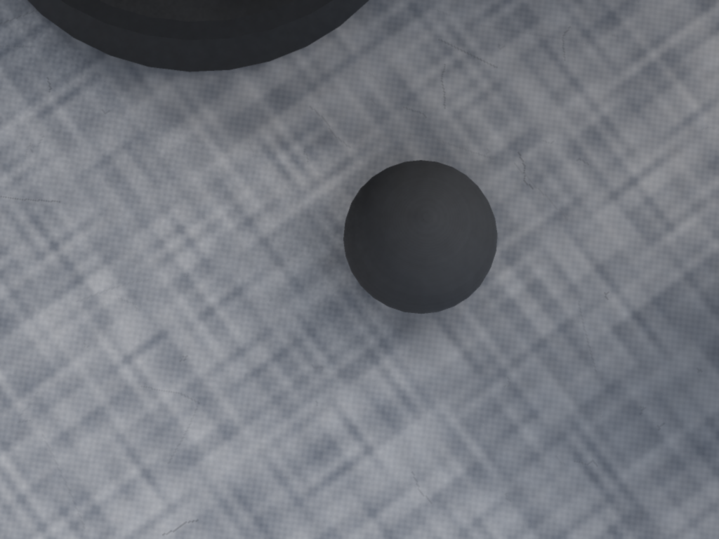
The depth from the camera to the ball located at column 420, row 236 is 59 cm.
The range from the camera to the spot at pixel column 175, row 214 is 63 cm.
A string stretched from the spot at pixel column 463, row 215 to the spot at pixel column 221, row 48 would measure 9 cm.
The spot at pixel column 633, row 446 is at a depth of 62 cm.
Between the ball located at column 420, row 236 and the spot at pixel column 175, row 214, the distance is 8 cm.
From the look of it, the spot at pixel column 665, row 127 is 64 cm from the camera.
